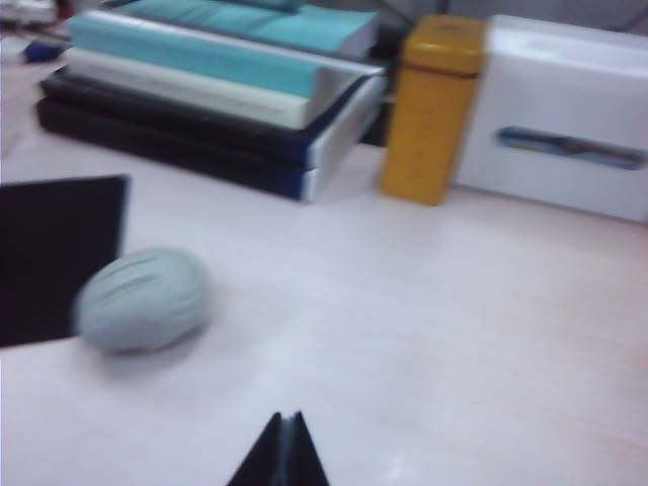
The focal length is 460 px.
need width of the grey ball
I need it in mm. 72 millimeters
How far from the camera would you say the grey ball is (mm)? 246 millimeters
